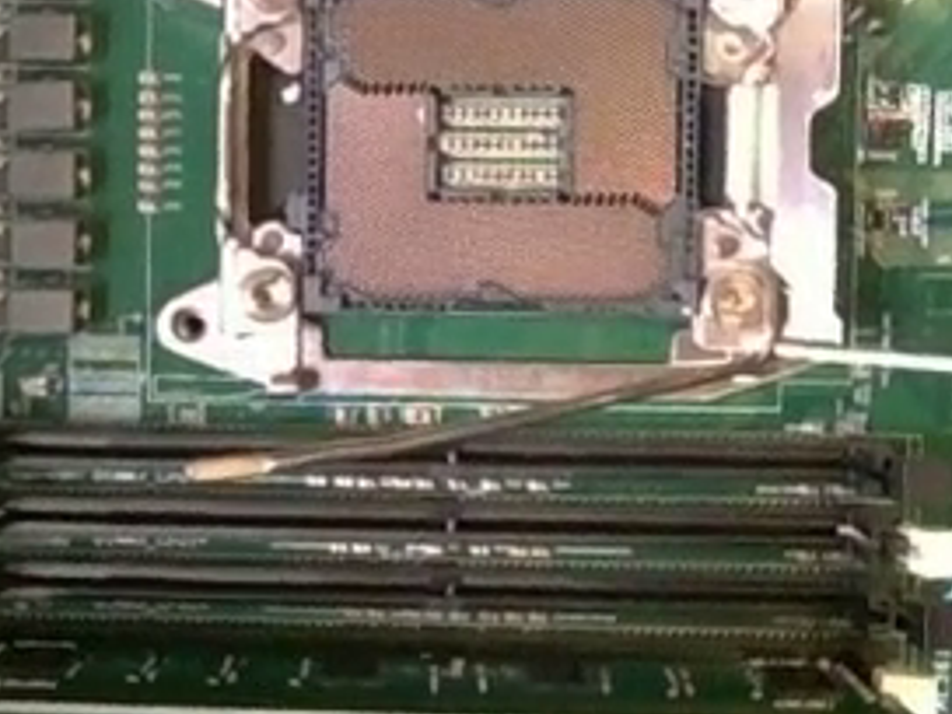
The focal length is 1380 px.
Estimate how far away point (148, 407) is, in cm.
21.4
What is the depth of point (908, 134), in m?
0.206
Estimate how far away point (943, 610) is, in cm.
19.0
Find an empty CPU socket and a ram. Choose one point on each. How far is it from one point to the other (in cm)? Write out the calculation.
Empty CPU socket: at (495, 141), depth ≈ 20.8 cm
Ram: at (407, 673), depth ≈ 19.9 cm
Gap in the image plane ≈ 7.9 cm
Depth gap = 20.8 − 19.9 = 0.9 cm
Straight-line distance = √(gap in the image plane² + depth gap²) = √(7.9² + 0.9²) = 8.0 cm
